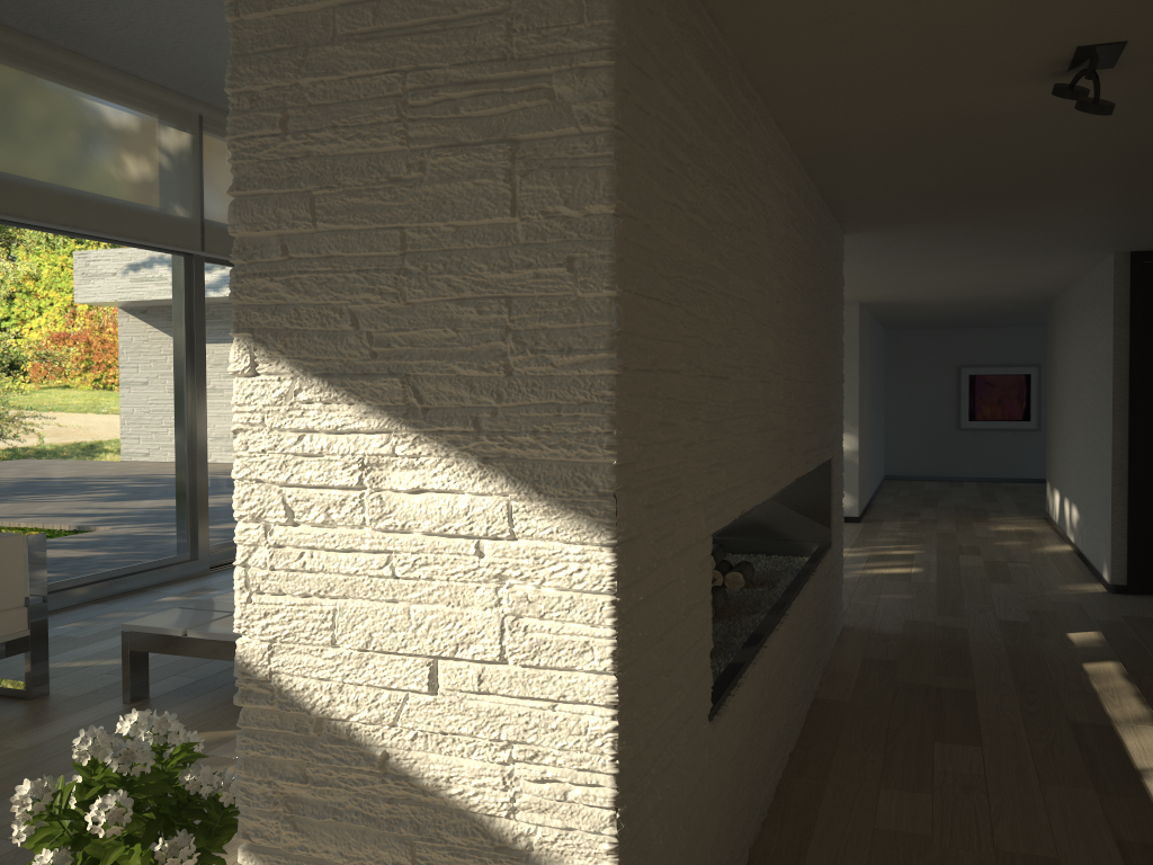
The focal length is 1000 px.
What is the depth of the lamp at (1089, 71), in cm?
234.8
